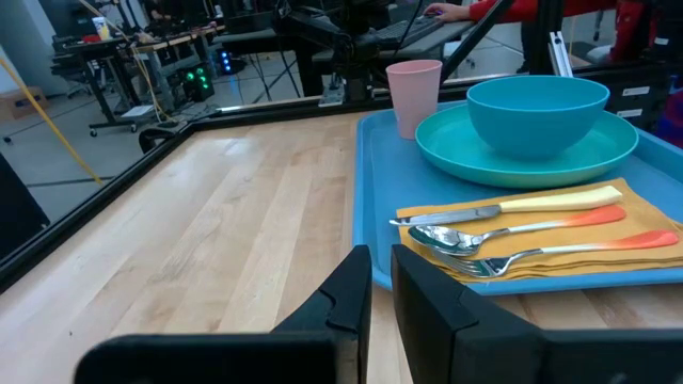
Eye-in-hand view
**tool tip to the spoon @ (x=502, y=230), distance please**
24.2 centimetres.

**What is the distance that the fingertips are from the fork @ (x=600, y=246)?**
26.0 centimetres.

**Relative to my gripper, is the knife @ (x=512, y=208) on the left or the right?**
Right.

**If the gripper moves 10 centimetres in the direction it points, is it still short of the knife @ (x=512, y=208), or not? Write 1 for yes and 0 for no.**
1

